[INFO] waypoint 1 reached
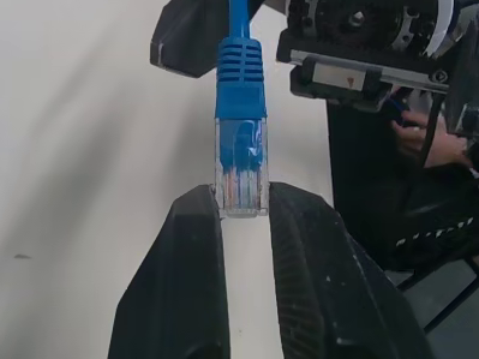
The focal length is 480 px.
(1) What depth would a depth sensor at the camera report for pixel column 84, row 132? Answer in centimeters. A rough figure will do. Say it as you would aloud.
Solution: twenty-nine centimetres
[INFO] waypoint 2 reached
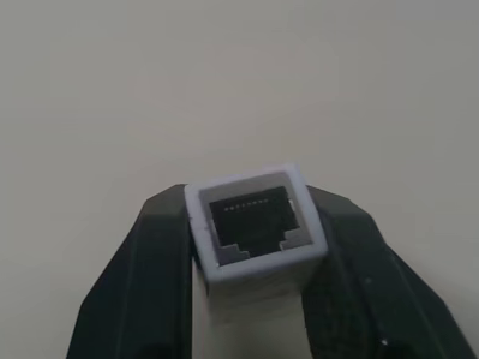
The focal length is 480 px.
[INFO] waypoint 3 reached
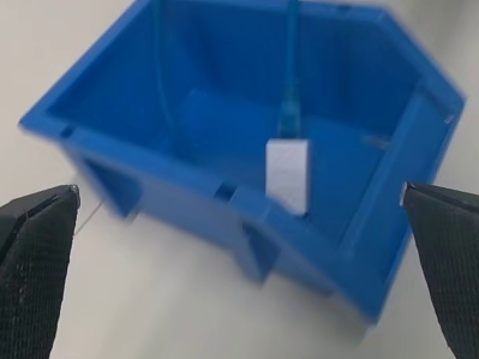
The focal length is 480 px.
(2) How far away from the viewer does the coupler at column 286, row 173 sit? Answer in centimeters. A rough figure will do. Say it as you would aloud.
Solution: twenty-five centimetres
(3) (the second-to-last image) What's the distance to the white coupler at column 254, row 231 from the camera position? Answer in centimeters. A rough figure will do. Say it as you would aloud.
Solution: eight centimetres
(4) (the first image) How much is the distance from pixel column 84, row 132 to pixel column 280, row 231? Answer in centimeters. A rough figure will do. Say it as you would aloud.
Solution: twenty-three centimetres
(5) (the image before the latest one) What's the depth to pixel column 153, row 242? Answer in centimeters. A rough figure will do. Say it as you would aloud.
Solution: seven centimetres
